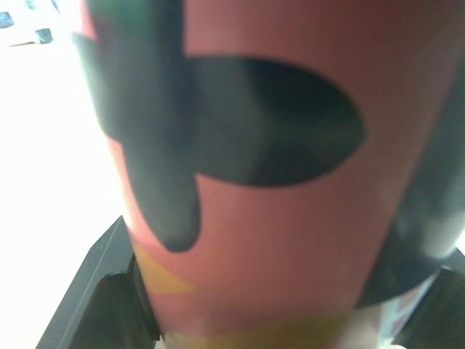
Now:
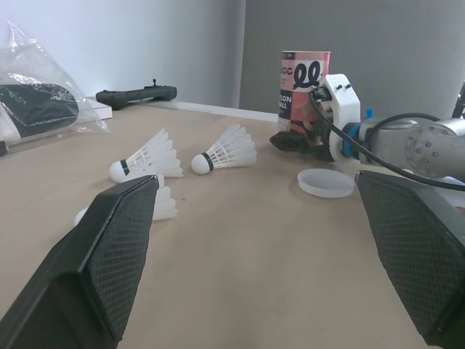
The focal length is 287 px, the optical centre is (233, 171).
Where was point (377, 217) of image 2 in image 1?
on the gripper
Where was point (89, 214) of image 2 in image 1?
on the gripper
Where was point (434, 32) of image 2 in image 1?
out of view
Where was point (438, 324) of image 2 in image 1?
on the gripper
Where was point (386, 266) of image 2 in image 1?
on the gripper
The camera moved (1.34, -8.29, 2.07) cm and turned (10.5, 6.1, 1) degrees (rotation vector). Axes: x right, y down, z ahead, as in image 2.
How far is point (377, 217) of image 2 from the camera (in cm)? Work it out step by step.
Same point in image 1: it moves with the camera, so can't triangulate
Depth: about 8.7 cm
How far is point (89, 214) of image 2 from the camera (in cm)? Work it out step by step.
Same point in image 1: it moves with the camera, so can't triangulate
Depth: about 6.7 cm
